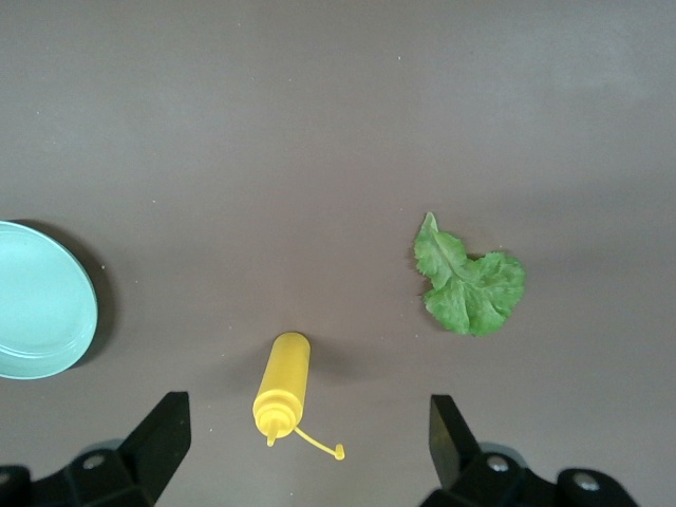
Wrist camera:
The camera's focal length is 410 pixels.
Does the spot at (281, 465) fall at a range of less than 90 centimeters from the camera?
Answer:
yep
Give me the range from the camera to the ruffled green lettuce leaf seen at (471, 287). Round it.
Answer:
49 centimeters
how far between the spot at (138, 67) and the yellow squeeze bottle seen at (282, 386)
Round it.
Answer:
37 centimeters
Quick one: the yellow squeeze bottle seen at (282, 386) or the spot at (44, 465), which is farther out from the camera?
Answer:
the spot at (44, 465)
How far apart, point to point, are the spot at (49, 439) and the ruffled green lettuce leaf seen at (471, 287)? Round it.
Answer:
60 centimeters
